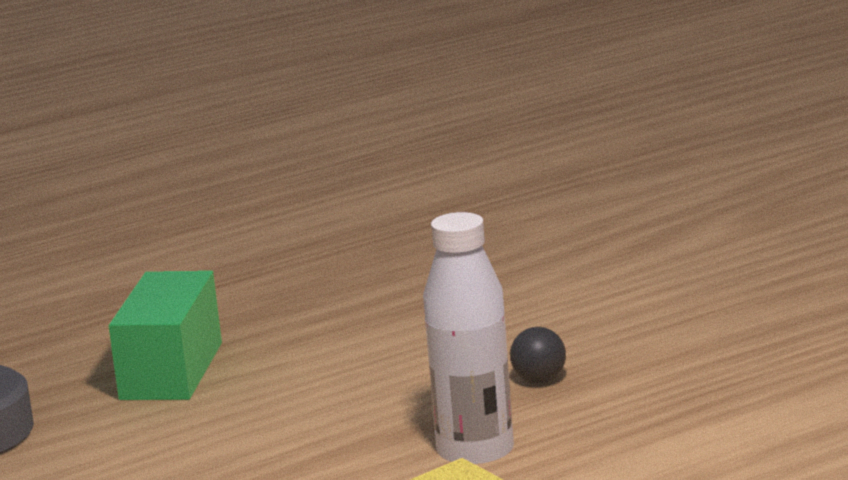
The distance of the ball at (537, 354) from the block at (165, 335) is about 24 centimeters.
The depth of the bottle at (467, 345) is 131 centimeters.
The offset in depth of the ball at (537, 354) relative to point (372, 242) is -27 centimeters.
